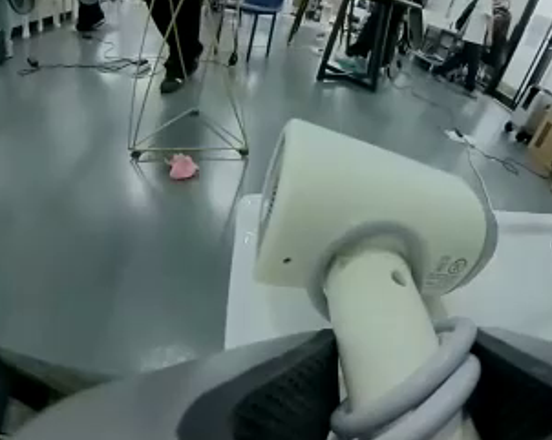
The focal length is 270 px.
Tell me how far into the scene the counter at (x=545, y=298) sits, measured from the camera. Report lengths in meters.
0.140
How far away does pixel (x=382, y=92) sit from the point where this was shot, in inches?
77.7
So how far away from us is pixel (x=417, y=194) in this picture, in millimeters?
100
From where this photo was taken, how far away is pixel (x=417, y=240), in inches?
4.0
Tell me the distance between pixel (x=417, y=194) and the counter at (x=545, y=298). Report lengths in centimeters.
16.9
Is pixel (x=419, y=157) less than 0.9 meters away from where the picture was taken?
No
